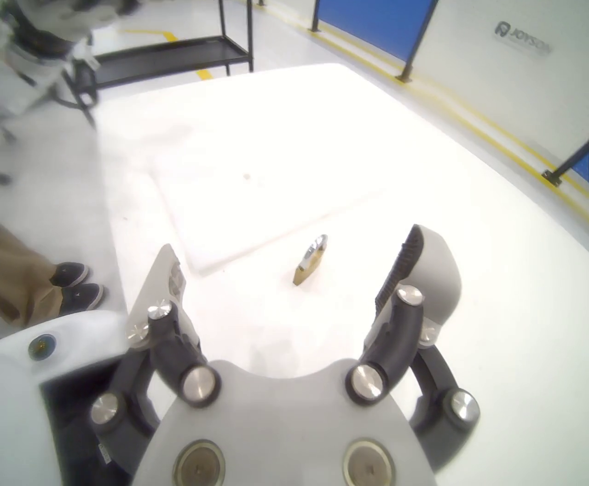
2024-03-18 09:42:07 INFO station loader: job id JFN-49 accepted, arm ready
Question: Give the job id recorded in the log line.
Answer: JFN-49

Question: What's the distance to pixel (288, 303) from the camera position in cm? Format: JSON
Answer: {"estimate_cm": 22.7}

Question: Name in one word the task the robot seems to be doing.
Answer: Grasping

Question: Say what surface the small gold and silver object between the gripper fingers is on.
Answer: On the white table

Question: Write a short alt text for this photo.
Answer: Robot gripper over a white table

